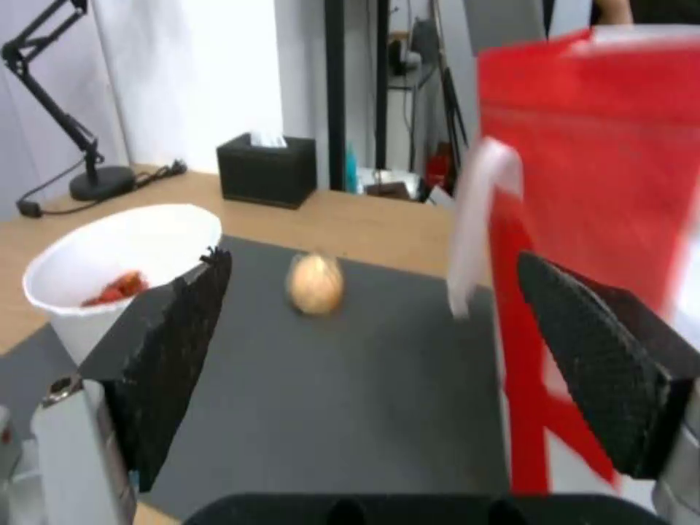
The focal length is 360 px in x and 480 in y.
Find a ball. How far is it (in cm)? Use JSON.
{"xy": [313, 283], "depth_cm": 51.2}
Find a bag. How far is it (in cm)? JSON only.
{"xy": [599, 219], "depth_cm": 16.9}
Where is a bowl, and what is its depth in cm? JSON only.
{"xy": [120, 254], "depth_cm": 55.2}
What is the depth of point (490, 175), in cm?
22.2
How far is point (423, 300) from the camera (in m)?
0.54
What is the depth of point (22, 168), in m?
1.11
